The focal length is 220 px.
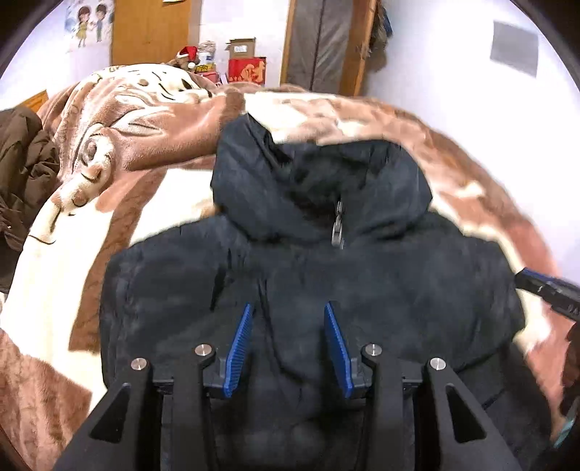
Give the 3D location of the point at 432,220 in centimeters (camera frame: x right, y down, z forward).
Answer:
(20.4, -4.0, 26.2)

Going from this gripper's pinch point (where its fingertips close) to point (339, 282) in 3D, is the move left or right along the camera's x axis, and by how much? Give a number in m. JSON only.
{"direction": "right", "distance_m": 0.041}

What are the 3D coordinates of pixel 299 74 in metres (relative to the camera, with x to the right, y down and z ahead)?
(0.169, -2.202, 2.176)

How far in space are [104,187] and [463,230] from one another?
70.4 centimetres

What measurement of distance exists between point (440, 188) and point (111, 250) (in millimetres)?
632

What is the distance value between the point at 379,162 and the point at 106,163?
1.620 feet

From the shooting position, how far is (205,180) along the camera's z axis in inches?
13.63

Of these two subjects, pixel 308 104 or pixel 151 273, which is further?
pixel 308 104

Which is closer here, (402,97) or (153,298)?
(153,298)

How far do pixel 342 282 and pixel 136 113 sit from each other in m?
0.50

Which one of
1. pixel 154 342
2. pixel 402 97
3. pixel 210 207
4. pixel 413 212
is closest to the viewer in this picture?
pixel 154 342

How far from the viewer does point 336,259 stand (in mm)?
186

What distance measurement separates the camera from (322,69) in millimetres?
2146

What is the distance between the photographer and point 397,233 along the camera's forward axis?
23.9cm

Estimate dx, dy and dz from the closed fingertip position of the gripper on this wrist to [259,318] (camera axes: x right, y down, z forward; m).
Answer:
(-0.020, 0.016, 0.025)

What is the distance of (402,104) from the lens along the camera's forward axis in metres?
1.53

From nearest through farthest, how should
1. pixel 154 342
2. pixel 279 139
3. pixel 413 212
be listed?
pixel 154 342 → pixel 413 212 → pixel 279 139

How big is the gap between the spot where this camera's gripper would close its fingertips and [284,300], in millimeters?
29

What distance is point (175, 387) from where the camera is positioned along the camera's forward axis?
53mm

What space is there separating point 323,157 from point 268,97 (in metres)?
0.45

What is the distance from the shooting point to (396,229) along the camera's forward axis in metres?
0.24

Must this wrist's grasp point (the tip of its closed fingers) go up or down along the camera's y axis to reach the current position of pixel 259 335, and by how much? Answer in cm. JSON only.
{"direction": "down", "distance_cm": 2.6}

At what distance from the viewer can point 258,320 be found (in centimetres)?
15.5

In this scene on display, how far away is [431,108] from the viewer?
47.68 inches

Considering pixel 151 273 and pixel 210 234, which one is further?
pixel 210 234

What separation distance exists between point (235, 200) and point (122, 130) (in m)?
0.36

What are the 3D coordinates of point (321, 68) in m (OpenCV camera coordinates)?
(0.445, -2.310, 2.139)
